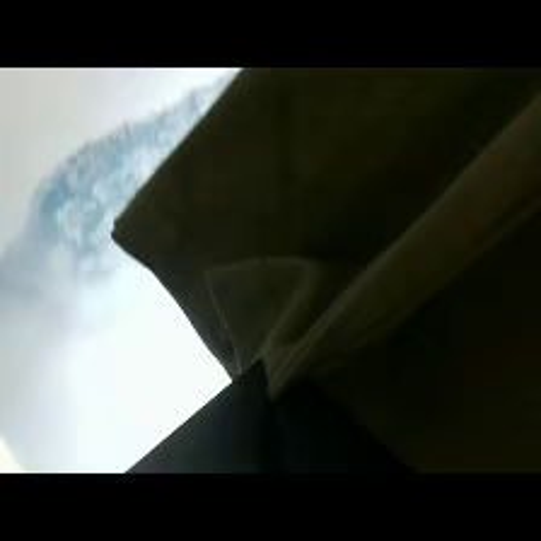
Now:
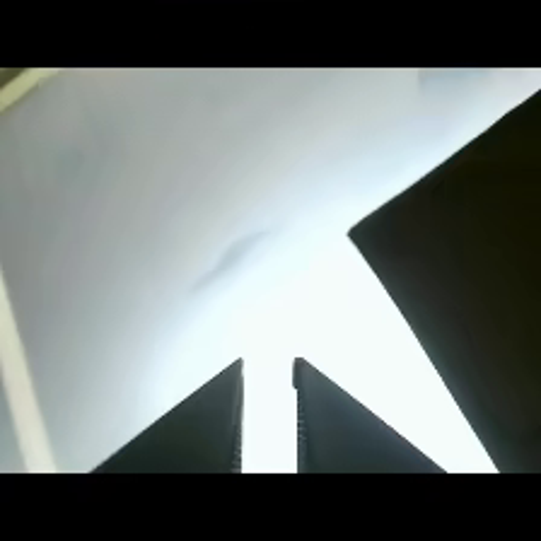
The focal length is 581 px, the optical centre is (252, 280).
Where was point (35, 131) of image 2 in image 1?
out of view
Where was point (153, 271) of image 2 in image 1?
out of view
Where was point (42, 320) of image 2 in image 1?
out of view
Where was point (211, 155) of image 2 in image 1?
out of view
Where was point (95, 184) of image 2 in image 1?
out of view
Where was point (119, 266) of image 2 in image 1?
out of view
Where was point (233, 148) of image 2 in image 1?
out of view
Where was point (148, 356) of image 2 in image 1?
out of view
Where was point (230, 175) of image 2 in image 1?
out of view
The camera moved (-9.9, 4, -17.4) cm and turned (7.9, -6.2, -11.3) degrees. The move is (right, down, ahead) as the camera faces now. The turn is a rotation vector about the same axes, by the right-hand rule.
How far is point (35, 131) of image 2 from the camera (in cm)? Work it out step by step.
In image 1: out of view, so can't triangulate
Estimated depth ≈ 62.9 cm
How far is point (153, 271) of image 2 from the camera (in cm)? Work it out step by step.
In image 1: out of view, so can't triangulate
Estimated depth ≈ 53.0 cm
